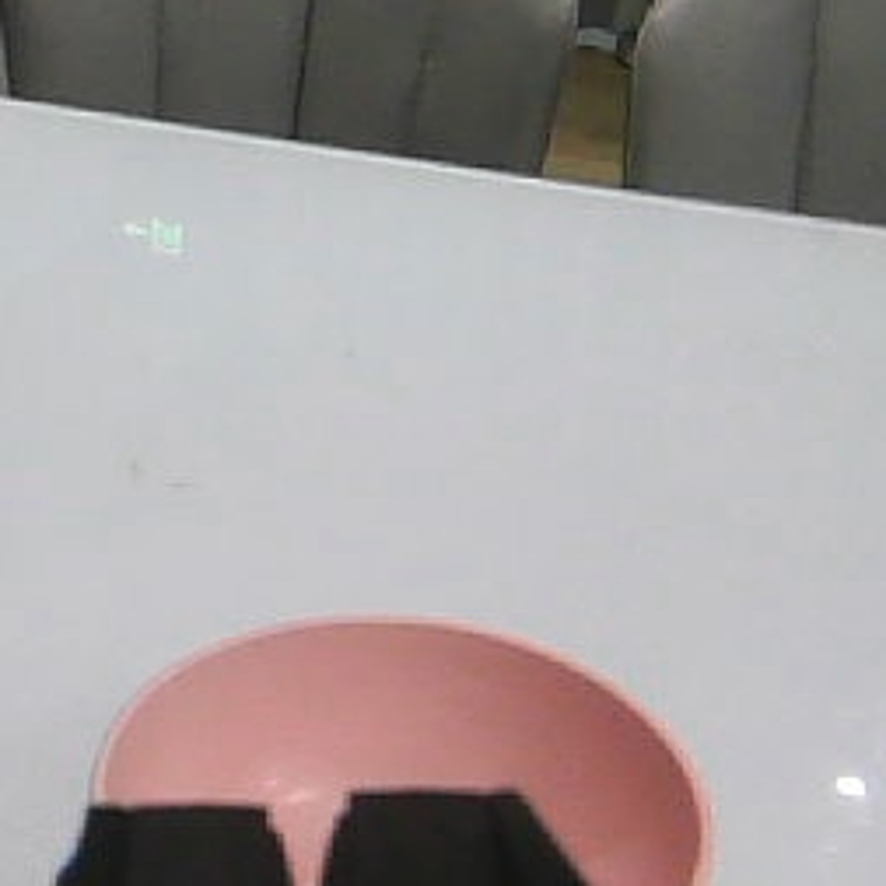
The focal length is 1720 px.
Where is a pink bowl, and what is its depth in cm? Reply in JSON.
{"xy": [302, 716], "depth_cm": 43.1}
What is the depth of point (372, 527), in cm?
59.3
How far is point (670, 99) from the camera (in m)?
1.230
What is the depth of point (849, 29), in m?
1.259
